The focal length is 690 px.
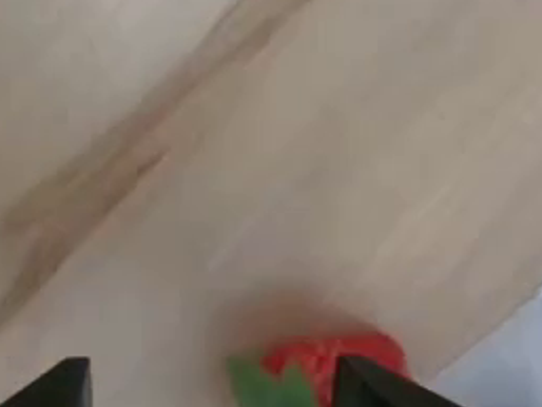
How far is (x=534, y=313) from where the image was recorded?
0.172 metres

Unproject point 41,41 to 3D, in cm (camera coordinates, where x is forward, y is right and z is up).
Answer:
(10.3, -3.6, 2.5)

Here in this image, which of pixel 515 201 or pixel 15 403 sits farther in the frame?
pixel 515 201

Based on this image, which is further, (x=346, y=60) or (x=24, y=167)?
(x=346, y=60)

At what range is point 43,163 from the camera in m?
0.109

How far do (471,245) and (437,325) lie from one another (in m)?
0.019

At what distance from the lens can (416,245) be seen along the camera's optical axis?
150mm

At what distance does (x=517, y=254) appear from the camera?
0.537 feet

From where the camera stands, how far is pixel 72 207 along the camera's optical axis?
4.45 inches

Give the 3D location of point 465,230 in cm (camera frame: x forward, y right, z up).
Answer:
(15.5, 4.0, -0.6)

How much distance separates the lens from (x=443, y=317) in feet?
0.525

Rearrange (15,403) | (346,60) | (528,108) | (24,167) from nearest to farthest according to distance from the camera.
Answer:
(15,403)
(24,167)
(346,60)
(528,108)

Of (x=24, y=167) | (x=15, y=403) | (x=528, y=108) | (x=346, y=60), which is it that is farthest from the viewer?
(x=528, y=108)

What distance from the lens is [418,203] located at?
14.7cm

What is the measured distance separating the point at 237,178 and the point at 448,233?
52 mm

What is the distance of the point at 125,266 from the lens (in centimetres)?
12.1

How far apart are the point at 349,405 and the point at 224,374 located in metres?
0.045

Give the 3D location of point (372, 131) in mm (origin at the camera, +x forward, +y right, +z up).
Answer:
(136, 18, 13)

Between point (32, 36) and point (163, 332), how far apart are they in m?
0.059

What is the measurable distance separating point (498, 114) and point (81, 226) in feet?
0.286

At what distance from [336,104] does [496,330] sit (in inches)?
2.86

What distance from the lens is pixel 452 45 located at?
13.9 cm
